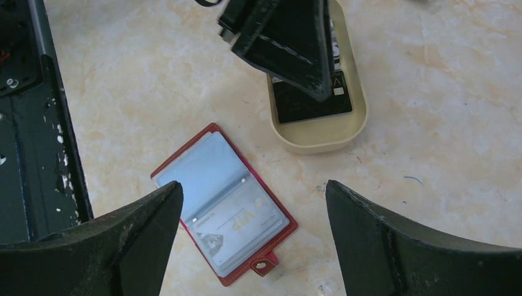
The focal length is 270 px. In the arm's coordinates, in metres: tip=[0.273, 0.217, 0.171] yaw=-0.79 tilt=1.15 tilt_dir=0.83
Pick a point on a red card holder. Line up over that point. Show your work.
Red card holder: pixel (261, 262)
Going straight down, the gripper lands at: (270, 206)
Error right in the image ≈ -0.008 m
Error up in the image ≈ -0.054 m
Image right, in the arm's axes = (cos(yaw), sin(yaw)) = (cos(-0.79), sin(-0.79)) = (0.704, -0.710)
Image up, in the arm's axes = (-sin(yaw), cos(yaw)) = (0.710, 0.704)
Move = error right * image right + error up * image up = -0.008 * (0.704, -0.710) + (-0.054) * (0.710, 0.704) = (-0.044, -0.032) m
Target = tip + move = (0.273, 0.217) + (-0.044, -0.032) = (0.229, 0.185) m
Distance to move = sqrt((-0.044)^2 + (-0.032)^2) = 0.054 m
Lined up to begin with (within 0.02 m)? 0.054 >= 0.02, so no
